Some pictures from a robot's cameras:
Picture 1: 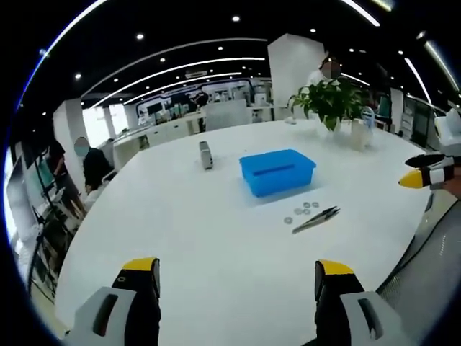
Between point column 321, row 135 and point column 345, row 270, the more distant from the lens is point column 321, row 135.
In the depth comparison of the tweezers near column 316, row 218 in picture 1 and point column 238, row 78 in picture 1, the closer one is the tweezers near column 316, row 218 in picture 1.
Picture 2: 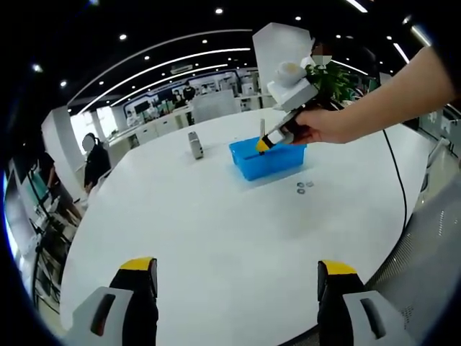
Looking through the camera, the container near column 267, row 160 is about 12.7 inches away.
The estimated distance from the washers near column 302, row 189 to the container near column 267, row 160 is 3.8 inches.
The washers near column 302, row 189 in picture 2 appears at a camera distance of 11.4 inches.
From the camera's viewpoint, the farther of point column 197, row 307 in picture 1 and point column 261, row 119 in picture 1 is point column 261, row 119 in picture 1.
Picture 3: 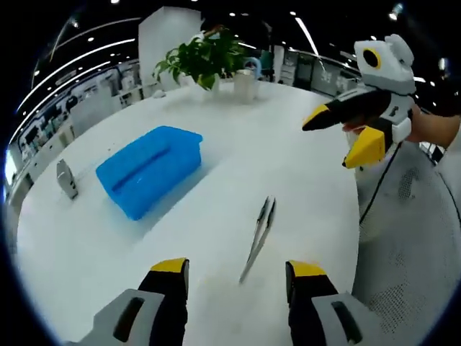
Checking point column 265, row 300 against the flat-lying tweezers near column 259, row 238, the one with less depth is point column 265, row 300.
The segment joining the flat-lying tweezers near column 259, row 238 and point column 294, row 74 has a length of 245.6 inches.
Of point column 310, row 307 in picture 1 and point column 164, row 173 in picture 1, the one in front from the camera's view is point column 310, row 307 in picture 1.
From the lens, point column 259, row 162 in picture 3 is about 10.9 inches away.
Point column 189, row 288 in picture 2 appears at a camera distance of 6.6 inches.
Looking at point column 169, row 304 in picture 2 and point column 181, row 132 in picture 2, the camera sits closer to point column 169, row 304 in picture 2.
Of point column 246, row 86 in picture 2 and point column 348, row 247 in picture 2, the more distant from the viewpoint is point column 246, row 86 in picture 2.
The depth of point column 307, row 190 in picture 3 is 9.2 inches.
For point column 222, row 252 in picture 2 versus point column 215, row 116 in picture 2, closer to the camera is point column 222, row 252 in picture 2.
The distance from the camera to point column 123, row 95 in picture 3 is 63.2 inches.
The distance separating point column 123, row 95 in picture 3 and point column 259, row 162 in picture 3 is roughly 108.5 inches.
